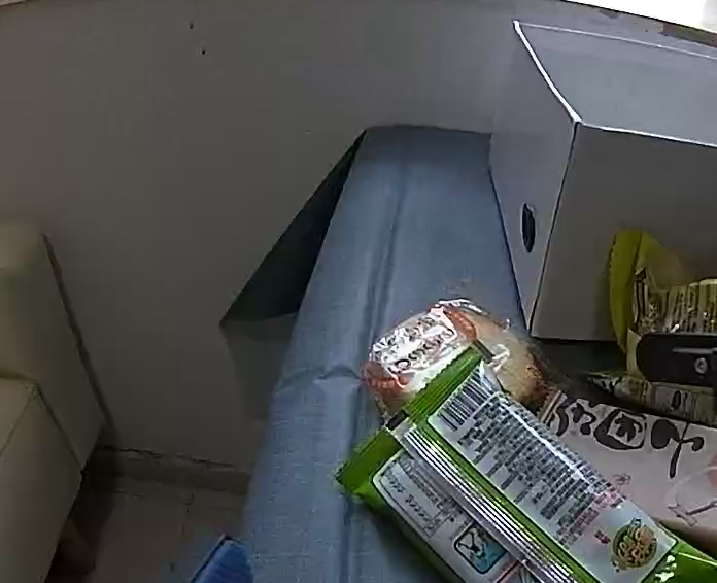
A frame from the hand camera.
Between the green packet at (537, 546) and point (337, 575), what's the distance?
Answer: Roughly 0.080 metres
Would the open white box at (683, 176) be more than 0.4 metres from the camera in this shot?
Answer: No
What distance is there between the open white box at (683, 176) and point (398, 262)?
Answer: Roughly 0.182 metres
